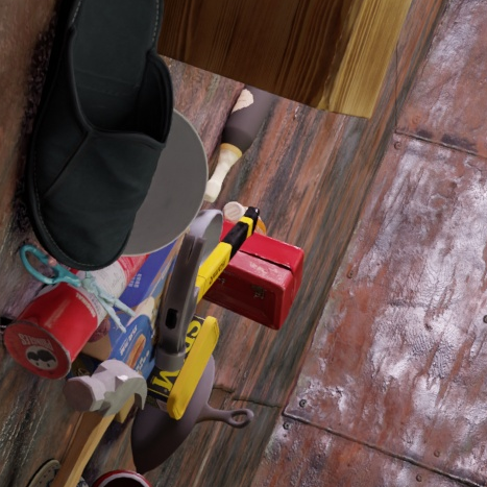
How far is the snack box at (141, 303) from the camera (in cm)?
113.5
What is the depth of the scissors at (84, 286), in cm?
91.3
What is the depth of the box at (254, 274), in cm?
144.6
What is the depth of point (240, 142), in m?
1.29
